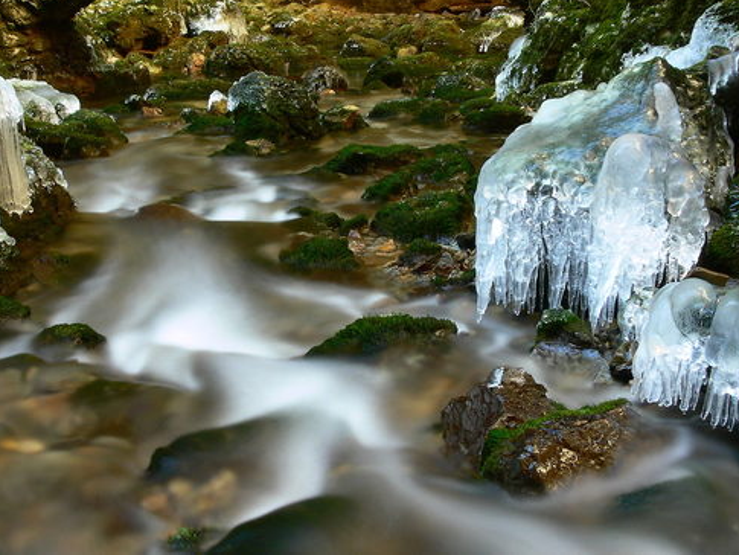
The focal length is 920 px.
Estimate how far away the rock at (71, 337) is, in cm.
420.0
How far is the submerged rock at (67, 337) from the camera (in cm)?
420.0
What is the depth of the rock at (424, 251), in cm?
510.0
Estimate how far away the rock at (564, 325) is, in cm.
345.0
